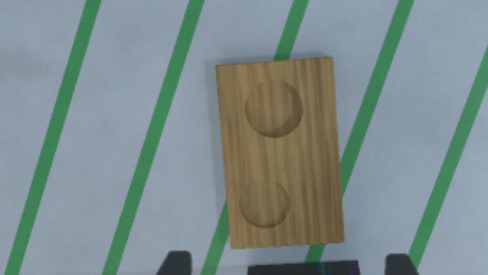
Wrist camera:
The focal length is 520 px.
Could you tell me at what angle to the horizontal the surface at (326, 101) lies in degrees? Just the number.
0

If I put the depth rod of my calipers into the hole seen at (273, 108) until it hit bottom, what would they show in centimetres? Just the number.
0.8

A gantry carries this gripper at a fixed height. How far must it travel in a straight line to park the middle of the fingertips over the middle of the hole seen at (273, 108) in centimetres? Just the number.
3.2

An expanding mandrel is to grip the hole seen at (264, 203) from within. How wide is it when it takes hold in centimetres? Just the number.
3.1

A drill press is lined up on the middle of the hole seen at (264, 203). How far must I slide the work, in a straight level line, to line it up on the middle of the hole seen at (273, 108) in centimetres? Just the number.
5.8

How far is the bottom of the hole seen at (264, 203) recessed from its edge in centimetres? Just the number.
0.4

